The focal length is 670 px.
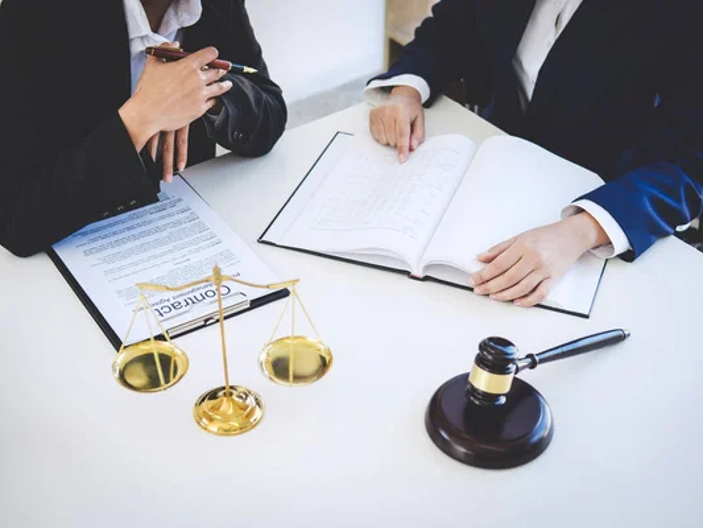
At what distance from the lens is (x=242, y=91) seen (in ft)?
4.25

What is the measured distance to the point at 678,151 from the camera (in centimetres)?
122

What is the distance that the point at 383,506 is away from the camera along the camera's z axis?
0.75 meters

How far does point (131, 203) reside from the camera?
1.16 metres

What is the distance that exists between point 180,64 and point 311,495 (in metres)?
0.72

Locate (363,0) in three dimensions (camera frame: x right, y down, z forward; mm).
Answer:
(51, -1144, 2906)

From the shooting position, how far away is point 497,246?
1.03 meters

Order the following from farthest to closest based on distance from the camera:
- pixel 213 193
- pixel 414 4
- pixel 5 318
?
pixel 414 4, pixel 213 193, pixel 5 318

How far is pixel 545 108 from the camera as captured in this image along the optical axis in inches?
58.5

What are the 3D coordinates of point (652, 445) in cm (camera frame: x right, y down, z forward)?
(37, 22, 83)

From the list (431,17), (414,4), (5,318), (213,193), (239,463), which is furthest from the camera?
(414,4)

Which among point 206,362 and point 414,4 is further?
point 414,4

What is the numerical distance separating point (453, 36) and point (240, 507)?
1284 mm

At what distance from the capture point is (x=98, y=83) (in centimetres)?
118

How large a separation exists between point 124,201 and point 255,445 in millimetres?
503

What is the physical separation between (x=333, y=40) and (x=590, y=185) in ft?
6.34

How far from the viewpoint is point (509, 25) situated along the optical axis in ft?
4.79

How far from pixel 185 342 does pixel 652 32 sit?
1037mm

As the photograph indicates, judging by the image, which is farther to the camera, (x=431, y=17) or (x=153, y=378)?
(x=431, y=17)

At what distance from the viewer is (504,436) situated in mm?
797

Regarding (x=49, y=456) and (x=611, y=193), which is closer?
(x=49, y=456)

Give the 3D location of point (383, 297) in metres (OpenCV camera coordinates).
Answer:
(0.05, 0.05, 1.02)

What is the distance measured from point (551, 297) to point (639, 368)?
159mm
